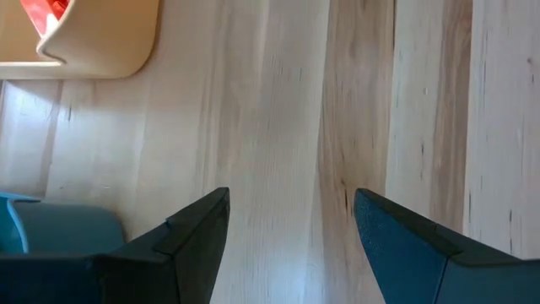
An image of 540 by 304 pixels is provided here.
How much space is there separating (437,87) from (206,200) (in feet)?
0.52

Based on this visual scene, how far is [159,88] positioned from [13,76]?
0.13 metres

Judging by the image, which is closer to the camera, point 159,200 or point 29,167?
point 159,200

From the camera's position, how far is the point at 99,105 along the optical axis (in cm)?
22.6

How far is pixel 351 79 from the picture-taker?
181mm

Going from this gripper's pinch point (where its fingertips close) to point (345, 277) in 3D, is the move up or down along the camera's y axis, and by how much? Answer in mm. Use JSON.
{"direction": "down", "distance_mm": 57}

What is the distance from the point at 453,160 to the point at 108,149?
24.8cm

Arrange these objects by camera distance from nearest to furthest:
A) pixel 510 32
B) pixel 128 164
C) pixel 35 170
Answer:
pixel 510 32
pixel 128 164
pixel 35 170

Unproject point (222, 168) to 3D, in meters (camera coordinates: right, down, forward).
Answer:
(-0.035, 0.010, 0.195)

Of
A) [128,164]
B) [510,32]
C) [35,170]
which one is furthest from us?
[35,170]

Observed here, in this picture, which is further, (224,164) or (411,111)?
(224,164)

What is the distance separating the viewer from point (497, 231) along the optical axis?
0.15 m

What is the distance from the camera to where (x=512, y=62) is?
161 millimetres

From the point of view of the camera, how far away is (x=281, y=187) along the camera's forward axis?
7.26 inches

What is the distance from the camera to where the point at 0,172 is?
24.3 cm

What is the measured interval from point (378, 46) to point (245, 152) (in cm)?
11.4

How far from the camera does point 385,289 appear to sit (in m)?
0.08

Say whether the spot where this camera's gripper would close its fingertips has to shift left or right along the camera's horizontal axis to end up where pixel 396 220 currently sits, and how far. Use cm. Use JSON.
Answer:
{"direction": "right", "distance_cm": 2.5}

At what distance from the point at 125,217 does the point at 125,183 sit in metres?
0.03

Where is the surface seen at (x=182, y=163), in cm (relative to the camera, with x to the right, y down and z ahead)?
(-6.6, 0.7, 20.3)

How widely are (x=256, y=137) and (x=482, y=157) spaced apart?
5.49 inches

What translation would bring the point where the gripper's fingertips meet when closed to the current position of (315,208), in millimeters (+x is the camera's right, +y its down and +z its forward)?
(18, 16, 68)

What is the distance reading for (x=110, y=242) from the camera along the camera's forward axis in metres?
0.19

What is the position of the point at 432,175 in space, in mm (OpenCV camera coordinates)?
(97, 13, 164)

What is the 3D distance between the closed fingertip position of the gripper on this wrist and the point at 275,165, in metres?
0.08

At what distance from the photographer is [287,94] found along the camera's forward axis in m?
0.19

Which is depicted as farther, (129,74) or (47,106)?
(47,106)
